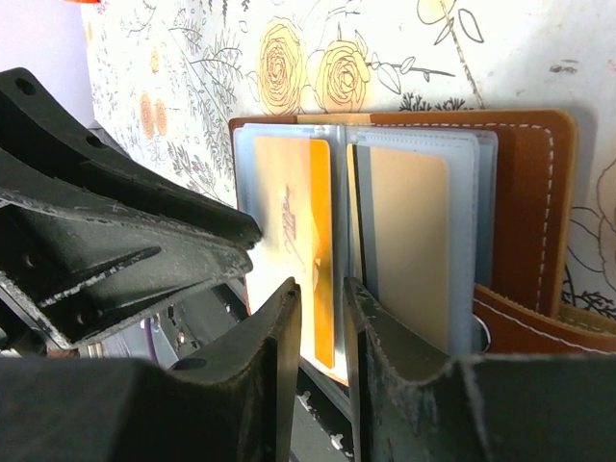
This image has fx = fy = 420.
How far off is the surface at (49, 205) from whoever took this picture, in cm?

Approximately 14.4 centimeters

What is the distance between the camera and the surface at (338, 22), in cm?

Approximately 13.6 centimeters

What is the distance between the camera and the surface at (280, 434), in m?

Approximately 0.094 meters

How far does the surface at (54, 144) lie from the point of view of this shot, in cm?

Approximately 17.0 centimeters

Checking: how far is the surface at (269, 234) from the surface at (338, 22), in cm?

Approximately 8.5 centimeters

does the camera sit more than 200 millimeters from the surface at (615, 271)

No

